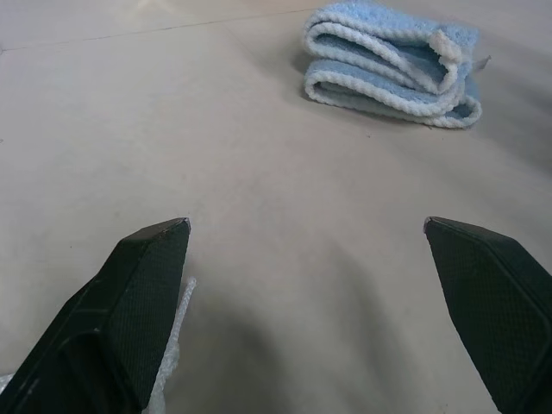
The distance from the surface at x=341, y=272 to the surface at x=241, y=165 is 8 cm.
Measured from the camera, the surface at x=44, y=290 is 12 cm away.
From the lens, the surface at x=241, y=165 is about 18 cm away.
Comparing how far the surface at x=110, y=381 and the surface at x=381, y=191 are from the camera, the farther is the surface at x=381, y=191.
The range from the camera to the surface at x=157, y=366 is 7 cm.
The estimated depth of the surface at x=306, y=86 from the camera is 23 cm.
Relative to the camera, the surface at x=341, y=272 sits at a depth of 14 cm.
The surface at x=44, y=290 and the surface at x=306, y=86 sit about 19 cm from each other.
